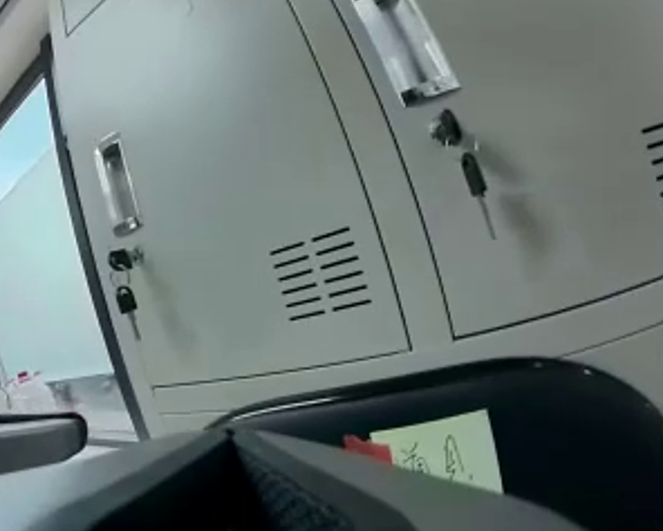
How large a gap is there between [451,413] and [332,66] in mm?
253

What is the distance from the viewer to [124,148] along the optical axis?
28.0 cm

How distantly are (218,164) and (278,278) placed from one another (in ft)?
0.354

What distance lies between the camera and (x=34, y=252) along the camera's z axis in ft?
4.474

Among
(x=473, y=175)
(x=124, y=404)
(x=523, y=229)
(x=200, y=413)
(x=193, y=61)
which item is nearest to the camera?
(x=473, y=175)

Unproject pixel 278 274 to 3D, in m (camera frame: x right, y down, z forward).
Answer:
(-0.040, 0.007, 0.262)

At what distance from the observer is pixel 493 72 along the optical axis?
215mm

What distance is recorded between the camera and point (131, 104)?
10.76 inches

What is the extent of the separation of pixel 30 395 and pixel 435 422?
2094 millimetres

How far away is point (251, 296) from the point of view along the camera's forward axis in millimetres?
269

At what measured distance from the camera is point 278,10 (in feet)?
0.775

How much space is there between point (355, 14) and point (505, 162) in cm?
15.1

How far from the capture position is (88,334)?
131.7 centimetres

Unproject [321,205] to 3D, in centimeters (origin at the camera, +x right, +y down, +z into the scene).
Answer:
(-0.7, -4.4, 25.0)

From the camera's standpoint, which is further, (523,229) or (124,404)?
(124,404)

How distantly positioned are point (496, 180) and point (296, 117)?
0.482 feet

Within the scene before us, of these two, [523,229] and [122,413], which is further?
[122,413]

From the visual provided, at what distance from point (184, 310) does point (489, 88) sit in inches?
11.72

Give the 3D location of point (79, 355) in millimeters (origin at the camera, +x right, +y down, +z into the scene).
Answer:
(-1245, 470, 1359)

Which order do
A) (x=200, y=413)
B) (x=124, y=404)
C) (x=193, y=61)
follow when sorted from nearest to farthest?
(x=193, y=61) → (x=200, y=413) → (x=124, y=404)

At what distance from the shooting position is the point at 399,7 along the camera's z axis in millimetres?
220

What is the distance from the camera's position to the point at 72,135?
29.4cm

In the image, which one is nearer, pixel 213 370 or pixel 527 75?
pixel 527 75
